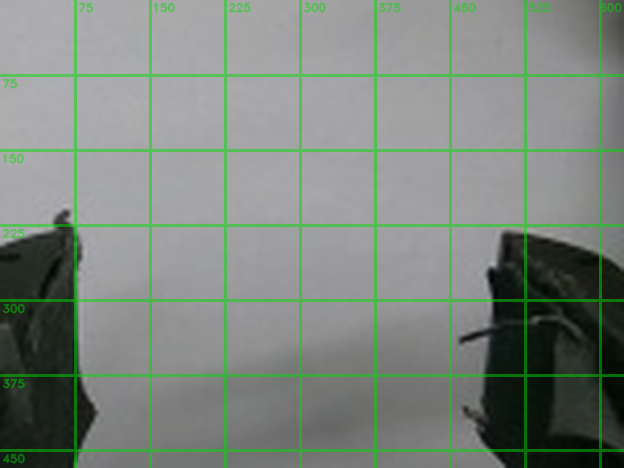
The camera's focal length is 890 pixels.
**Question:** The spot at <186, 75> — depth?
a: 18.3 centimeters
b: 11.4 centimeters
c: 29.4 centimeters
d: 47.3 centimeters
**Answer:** a: 18.3 centimeters

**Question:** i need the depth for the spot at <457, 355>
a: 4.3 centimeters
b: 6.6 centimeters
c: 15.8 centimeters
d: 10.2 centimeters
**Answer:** c: 15.8 centimeters

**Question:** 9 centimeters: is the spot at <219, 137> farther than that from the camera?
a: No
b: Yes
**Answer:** b: Yes

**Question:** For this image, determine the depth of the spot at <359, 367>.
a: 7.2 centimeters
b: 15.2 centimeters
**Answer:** b: 15.2 centimeters

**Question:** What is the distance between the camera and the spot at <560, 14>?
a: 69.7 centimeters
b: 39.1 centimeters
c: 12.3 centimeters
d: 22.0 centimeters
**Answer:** d: 22.0 centimeters

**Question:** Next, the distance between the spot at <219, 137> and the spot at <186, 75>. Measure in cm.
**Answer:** 1.7 centimeters.

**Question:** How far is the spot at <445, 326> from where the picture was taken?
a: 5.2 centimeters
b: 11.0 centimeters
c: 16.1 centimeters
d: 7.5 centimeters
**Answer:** c: 16.1 centimeters

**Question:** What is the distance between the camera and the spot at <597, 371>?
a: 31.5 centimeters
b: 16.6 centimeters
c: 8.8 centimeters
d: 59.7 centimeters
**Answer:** c: 8.8 centimeters

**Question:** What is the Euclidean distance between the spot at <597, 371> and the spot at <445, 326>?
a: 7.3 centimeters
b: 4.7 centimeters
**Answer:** a: 7.3 centimeters

